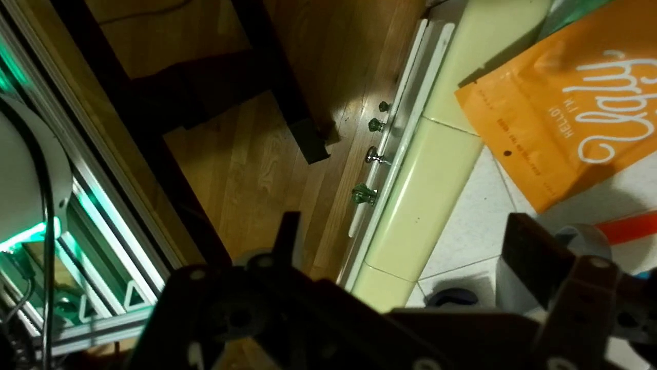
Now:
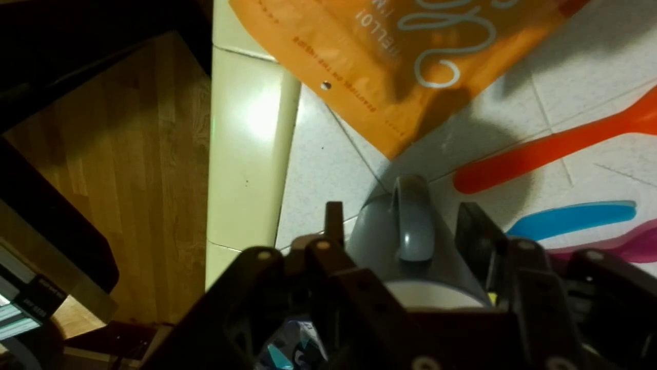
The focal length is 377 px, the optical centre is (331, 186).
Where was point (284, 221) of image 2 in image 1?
[435, 255]
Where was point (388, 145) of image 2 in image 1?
[539, 201]
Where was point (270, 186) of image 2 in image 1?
[435, 224]
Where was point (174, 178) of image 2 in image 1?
[232, 216]
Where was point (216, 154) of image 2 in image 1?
[400, 195]
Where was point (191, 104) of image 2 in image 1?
[262, 150]
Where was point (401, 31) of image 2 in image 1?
[577, 122]
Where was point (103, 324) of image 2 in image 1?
hidden
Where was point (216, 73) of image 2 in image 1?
[418, 136]
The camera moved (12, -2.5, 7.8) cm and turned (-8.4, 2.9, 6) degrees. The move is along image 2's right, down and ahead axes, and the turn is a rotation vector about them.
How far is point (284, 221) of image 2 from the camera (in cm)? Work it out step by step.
In image 1: (435, 255)
Lens distortion: small
Corrected for the turn = (435, 255) rotated by (8.4, -2.9, -6) degrees = (417, 189)
Shift in x = 417 - 284 = 133 px
Pixels from centre = 417 - 331 = 86 px
Depth = (focal length * move right - pixels from centre * move ahead) / shift = (377 * 12 - 86 * 7.8) / 133 = (4524 - 670.8) / 133 = 3853.2 / 133 = 29.0 cm
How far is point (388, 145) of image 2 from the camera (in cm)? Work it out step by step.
In image 1: (539, 201)
Lens distortion: small
Corrected for the turn = (539, 201) rotated by (8.4, -2.9, -6) degrees = (514, 125)
Shift in x = 514 - 388 = 126 px
Pixels from centre = 514 - 331 = 183 px
Depth = (focal length * move right - pixels from centre * move ahead) / shift = (377 * 12 - 183 * 7.8) / 126 = (4524 - 1427.4) / 126 = 3096.6 / 126 = 24.6 cm
